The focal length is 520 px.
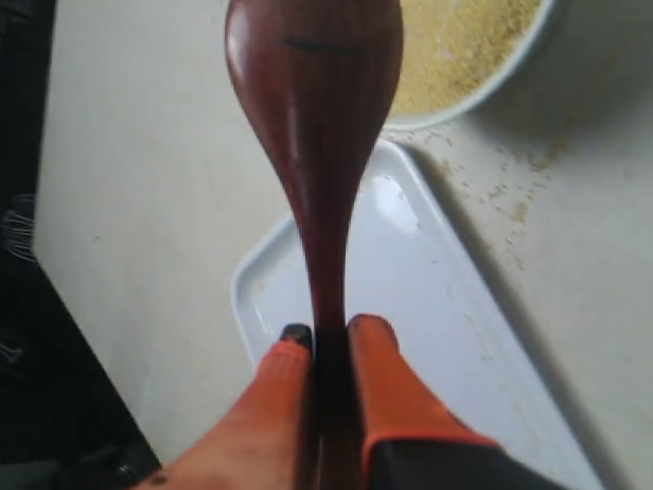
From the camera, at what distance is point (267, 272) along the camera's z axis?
372mm

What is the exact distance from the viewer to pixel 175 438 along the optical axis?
0.494 metres

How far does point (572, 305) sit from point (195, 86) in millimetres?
334

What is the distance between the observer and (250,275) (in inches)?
15.00

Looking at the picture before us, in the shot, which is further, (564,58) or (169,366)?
(169,366)

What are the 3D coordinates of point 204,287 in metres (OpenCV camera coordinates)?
(-0.102, 0.036, 0.440)

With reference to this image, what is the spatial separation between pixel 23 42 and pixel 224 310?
1266mm

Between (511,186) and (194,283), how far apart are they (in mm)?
294

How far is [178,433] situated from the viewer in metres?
0.488

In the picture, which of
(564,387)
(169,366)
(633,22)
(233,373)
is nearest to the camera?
(633,22)

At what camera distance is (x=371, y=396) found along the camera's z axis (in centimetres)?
8.8

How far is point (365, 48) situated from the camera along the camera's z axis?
0.087 m

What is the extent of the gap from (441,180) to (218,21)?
0.239m

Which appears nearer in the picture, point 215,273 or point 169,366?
point 215,273

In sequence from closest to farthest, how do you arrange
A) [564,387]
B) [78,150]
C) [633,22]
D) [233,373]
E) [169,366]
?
[633,22] < [564,387] < [233,373] < [169,366] < [78,150]

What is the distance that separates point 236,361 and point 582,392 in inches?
10.16

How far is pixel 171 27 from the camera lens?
0.450 meters

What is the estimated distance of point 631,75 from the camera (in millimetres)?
206

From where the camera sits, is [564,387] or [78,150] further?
[78,150]

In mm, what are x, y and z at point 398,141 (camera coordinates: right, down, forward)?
(40, -57, 286)

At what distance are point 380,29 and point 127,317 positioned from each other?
523mm

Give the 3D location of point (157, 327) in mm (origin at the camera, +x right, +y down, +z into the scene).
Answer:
(-161, 78, 505)

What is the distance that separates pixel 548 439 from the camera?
0.234 m
